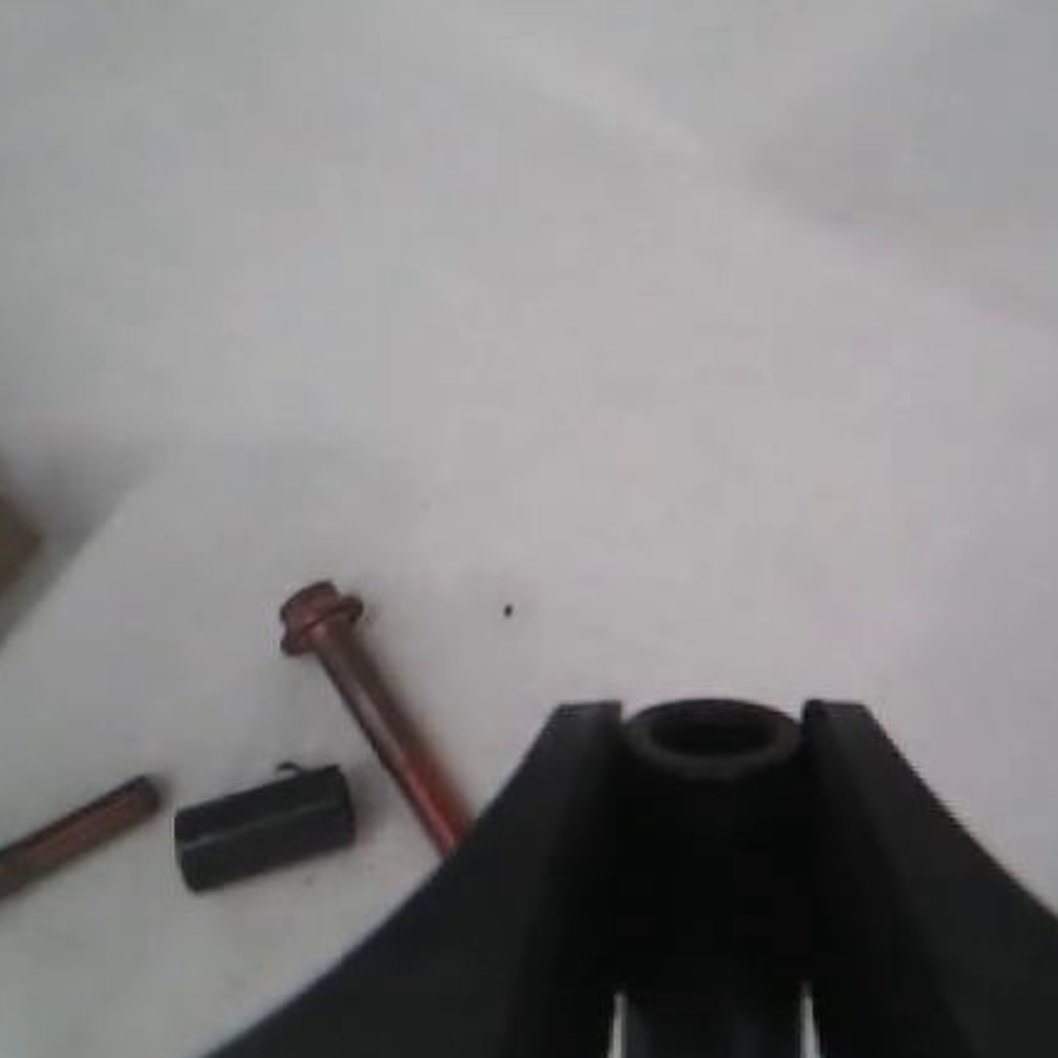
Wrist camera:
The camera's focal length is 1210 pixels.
Swinging the camera left or right: which one points it more away from the copper bolt @ (369, 700)?
Answer:
right
Does the copper bolt @ (369, 700) fall inside the right half of the frame?
Answer:
no
Relative to the loose black sleeve @ (268, 823), is steering to the right a move away from or toward it?
Answer:
away from
Which way should the loose black sleeve @ (268, 823) be pushed to move it toward the nearest side edge of the photo, left or right?
Answer:
left
